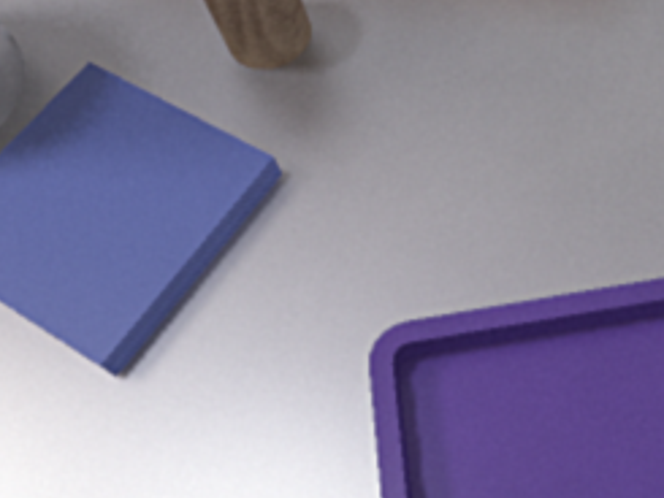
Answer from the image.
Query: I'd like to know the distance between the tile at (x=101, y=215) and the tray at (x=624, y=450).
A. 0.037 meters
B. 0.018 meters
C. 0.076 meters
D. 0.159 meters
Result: D
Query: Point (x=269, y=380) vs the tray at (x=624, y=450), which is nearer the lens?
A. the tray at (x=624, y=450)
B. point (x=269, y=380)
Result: A
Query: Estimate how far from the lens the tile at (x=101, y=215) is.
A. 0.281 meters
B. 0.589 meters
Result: A
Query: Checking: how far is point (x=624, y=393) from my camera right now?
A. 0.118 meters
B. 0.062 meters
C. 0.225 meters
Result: C
